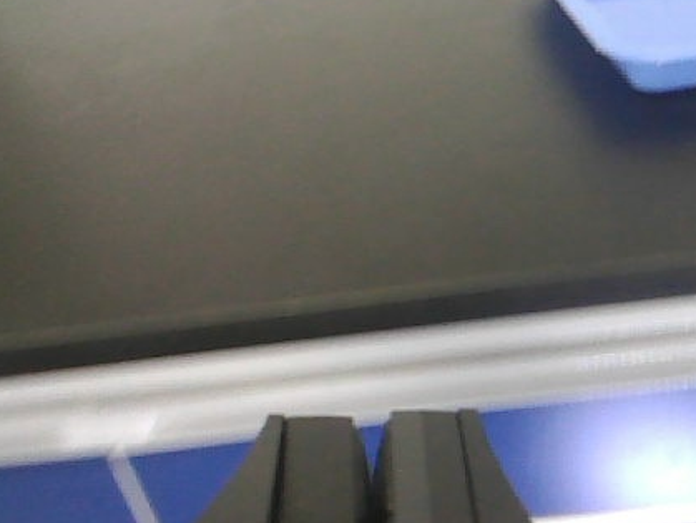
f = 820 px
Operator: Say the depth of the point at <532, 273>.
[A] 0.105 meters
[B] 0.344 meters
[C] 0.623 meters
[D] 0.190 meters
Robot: [B]
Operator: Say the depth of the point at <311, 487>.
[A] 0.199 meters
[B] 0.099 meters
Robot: [B]
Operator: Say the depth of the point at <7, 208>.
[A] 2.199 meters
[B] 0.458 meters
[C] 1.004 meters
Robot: [B]
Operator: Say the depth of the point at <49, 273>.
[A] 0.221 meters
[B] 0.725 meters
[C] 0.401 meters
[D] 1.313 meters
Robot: [C]
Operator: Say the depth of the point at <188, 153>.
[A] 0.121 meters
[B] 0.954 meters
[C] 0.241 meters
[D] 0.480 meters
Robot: [D]
